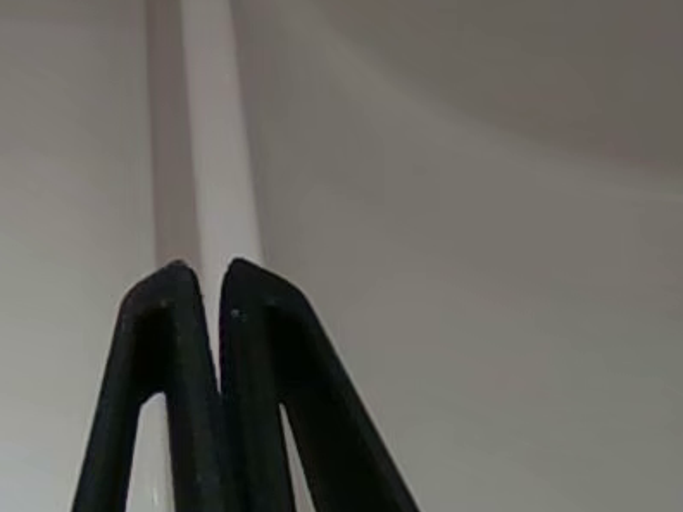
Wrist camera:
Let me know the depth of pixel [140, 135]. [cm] 40 cm.
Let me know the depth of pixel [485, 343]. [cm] 44 cm.
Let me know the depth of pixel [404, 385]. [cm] 41 cm.
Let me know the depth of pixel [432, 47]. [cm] 48 cm.
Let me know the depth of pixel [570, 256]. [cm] 49 cm.
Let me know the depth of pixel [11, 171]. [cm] 37 cm.
